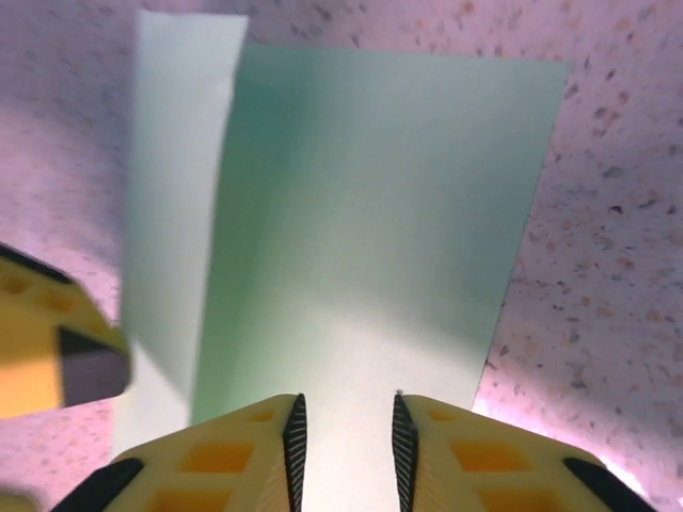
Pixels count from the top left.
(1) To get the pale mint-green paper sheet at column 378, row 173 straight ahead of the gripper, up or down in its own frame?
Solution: Up.
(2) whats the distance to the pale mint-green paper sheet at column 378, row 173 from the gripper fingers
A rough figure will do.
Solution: 7 centimeters.
